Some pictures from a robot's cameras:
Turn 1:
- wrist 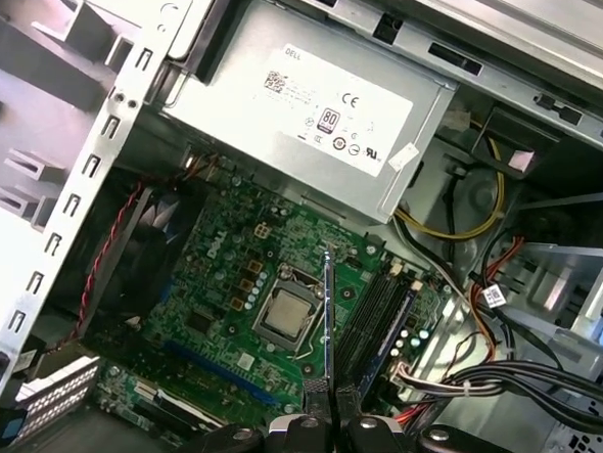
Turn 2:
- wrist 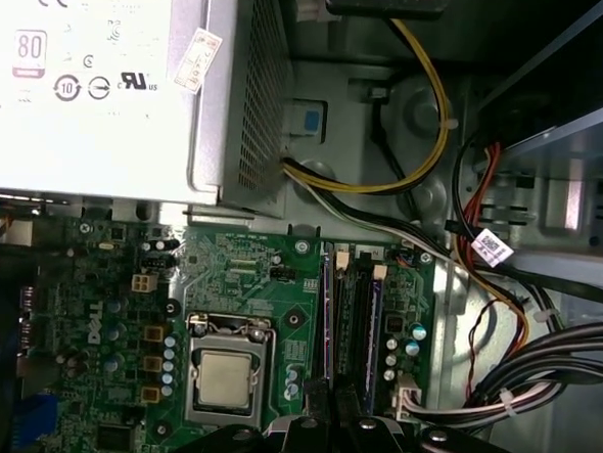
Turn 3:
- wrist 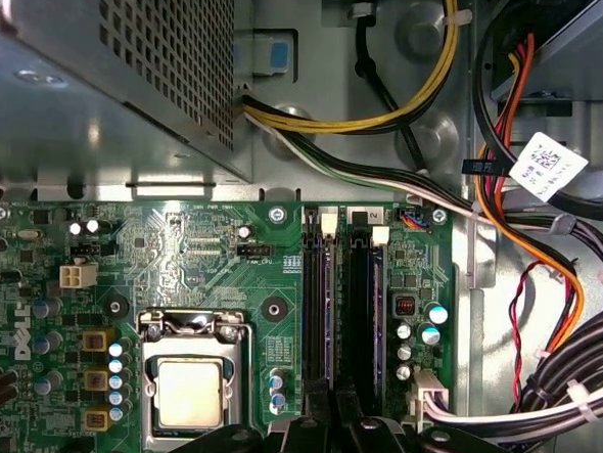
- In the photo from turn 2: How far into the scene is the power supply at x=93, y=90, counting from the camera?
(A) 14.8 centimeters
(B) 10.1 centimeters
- B
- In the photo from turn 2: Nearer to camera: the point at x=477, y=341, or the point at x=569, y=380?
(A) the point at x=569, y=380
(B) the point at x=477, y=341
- A
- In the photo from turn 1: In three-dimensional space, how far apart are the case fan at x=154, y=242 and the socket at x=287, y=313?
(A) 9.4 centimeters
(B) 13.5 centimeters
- B
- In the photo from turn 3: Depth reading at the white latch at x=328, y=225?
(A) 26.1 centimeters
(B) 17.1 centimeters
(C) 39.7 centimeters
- B
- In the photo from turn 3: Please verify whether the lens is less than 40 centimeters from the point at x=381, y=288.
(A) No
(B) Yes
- B
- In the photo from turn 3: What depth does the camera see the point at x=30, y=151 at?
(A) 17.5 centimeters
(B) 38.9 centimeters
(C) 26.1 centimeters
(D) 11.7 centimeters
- D
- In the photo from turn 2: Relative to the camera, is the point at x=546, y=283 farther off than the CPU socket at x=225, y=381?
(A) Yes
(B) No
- B
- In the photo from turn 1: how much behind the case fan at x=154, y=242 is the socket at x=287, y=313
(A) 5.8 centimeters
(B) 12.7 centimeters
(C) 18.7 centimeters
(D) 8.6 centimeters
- D
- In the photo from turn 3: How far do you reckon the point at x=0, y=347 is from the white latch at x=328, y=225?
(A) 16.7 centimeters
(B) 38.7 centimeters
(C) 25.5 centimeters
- A
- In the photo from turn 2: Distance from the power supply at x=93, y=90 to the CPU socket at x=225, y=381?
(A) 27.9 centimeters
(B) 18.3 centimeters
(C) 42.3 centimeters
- B
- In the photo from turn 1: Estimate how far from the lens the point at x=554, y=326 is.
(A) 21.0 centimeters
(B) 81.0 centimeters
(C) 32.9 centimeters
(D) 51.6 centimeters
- A
